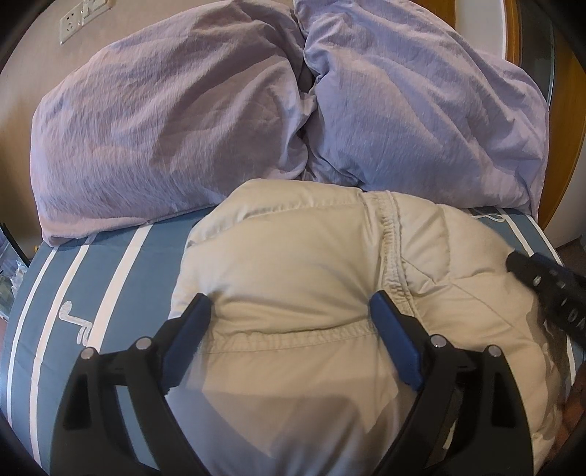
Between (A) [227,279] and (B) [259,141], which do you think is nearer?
(A) [227,279]

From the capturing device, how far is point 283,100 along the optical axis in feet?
0.831

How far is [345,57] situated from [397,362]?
12.27 inches

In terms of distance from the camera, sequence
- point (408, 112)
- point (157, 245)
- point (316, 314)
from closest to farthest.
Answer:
point (316, 314) → point (408, 112) → point (157, 245)

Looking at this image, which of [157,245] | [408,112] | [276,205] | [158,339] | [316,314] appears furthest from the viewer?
[157,245]

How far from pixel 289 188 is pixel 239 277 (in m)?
0.067

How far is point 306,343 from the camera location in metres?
0.099

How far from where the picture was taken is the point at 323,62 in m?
0.226

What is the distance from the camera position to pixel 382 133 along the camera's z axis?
24.2 cm

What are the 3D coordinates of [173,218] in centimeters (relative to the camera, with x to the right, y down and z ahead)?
(-17.8, -3.1, 30.3)

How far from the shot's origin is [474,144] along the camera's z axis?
0.234 metres

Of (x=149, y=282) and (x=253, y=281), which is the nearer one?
(x=253, y=281)

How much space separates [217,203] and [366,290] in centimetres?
25.0

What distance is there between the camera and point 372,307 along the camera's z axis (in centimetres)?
10.8

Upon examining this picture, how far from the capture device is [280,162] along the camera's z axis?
30.0 cm

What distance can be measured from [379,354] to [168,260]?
0.834 ft

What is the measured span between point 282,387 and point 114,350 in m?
0.208

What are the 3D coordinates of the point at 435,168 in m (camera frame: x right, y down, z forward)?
(0.199, -0.098, 0.255)

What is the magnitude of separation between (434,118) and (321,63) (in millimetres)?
164

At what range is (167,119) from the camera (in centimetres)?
21.2

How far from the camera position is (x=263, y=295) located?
0.350ft

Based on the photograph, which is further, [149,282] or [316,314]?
[149,282]

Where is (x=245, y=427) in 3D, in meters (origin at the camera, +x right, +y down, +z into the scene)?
(-0.020, 0.083, 0.072)
